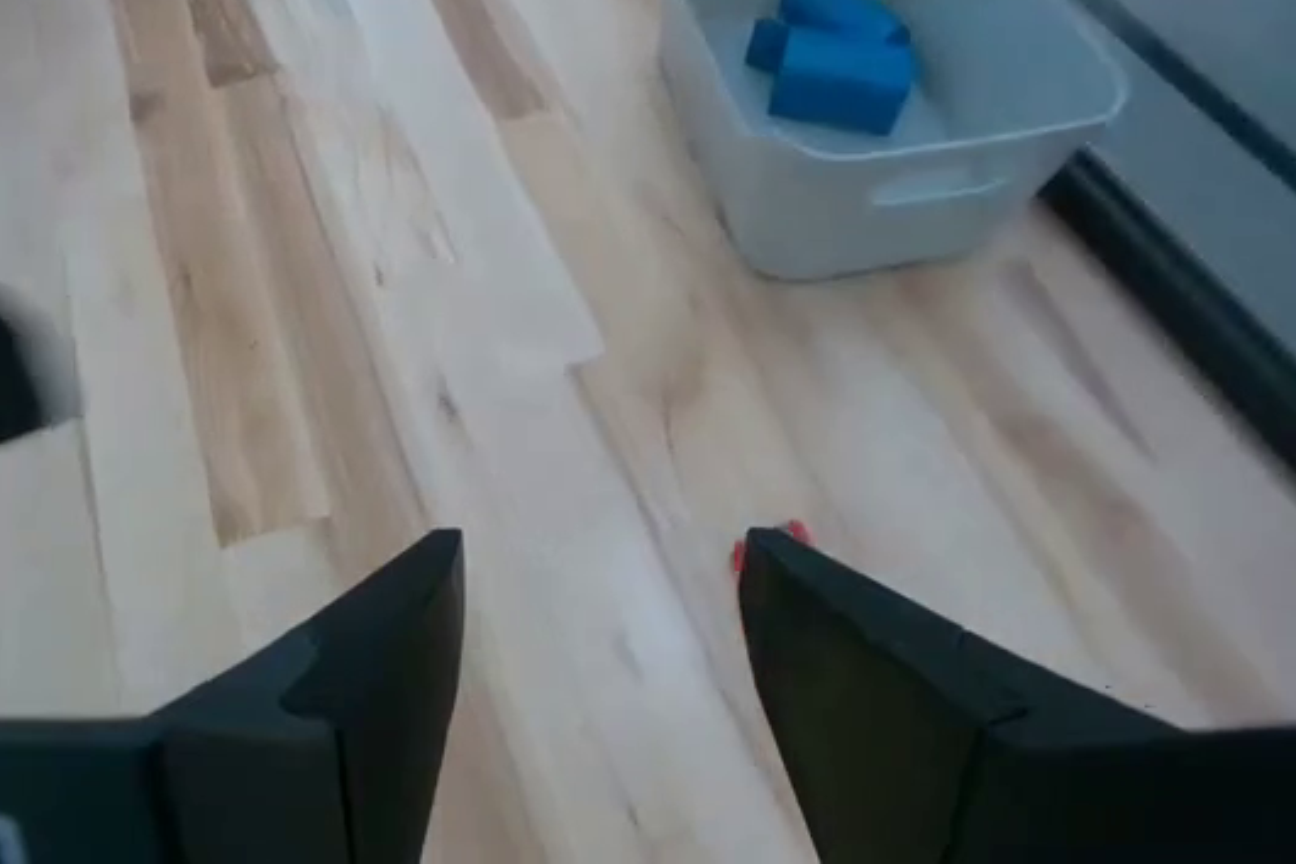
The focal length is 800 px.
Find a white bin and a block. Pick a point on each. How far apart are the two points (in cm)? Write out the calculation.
White bin: pixel (843, 203), depth ≈ 30.5 cm
Block: pixel (843, 79), depth ≈ 37.1 cm
Difference in the image plane ≈ 8.2 cm
Depth difference = 37.1 − 30.5 = 6.6 cm
Straight-line distance = √(difference in the image plane² + depth difference²) = √(8.2² + 6.6²) = 10.5 cm
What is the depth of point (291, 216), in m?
0.382
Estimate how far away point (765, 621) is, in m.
0.094
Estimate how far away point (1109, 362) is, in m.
0.334
